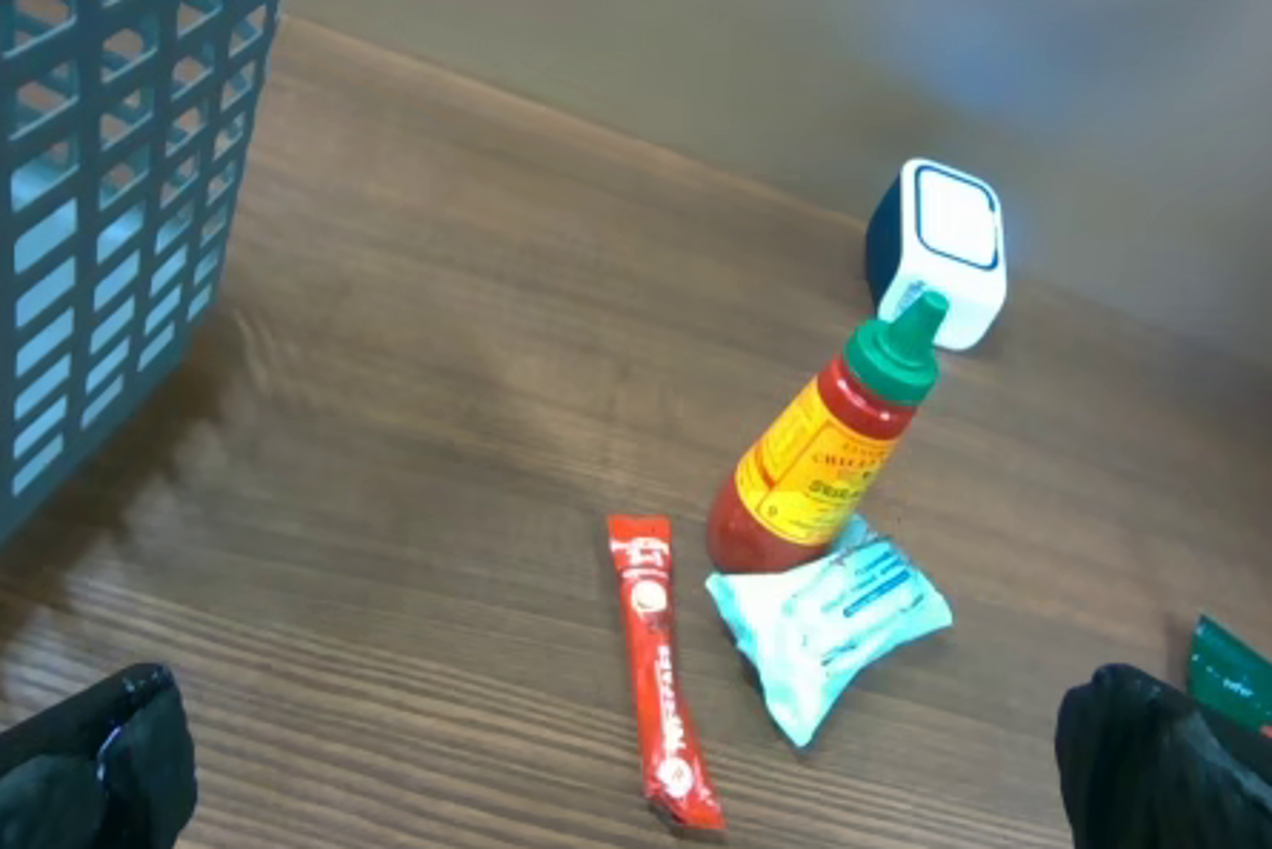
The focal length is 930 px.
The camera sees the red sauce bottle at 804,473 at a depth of 430 mm.
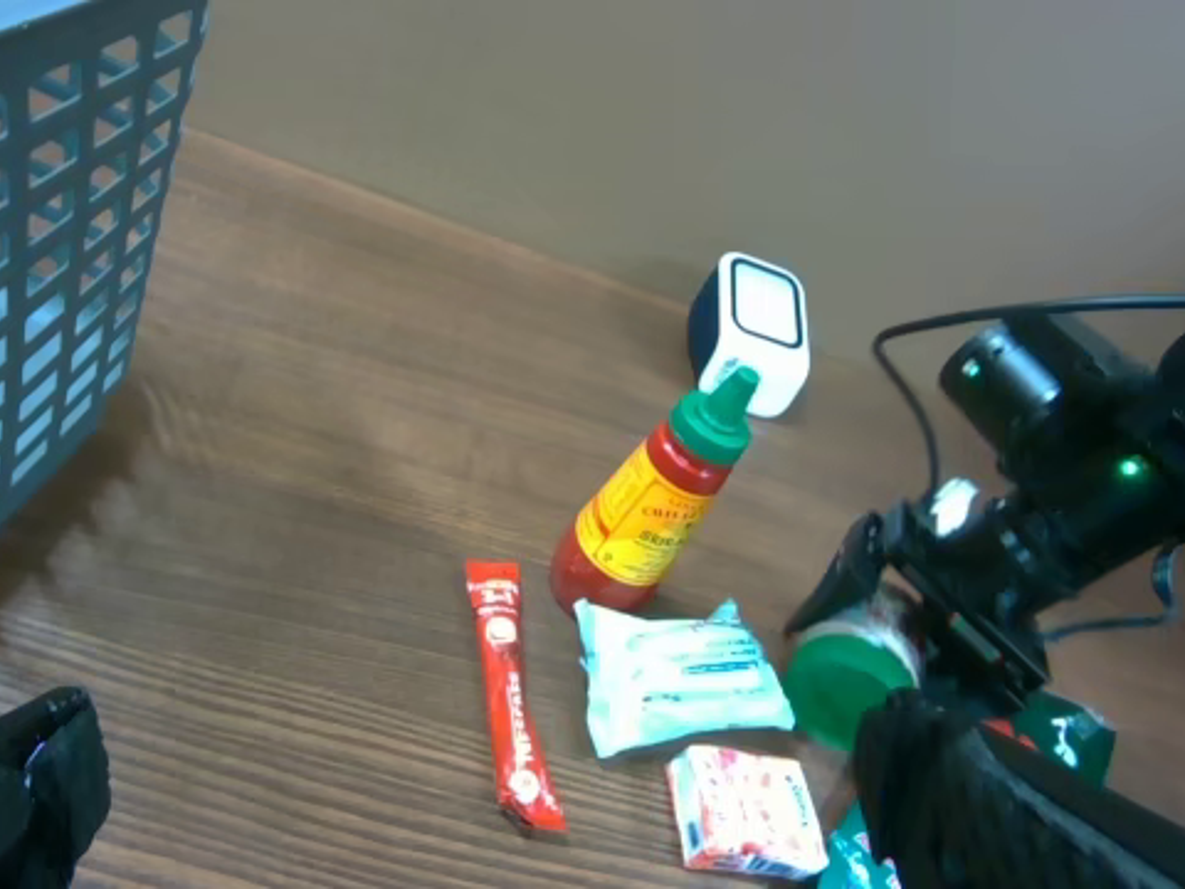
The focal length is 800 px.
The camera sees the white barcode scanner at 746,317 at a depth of 691 mm.
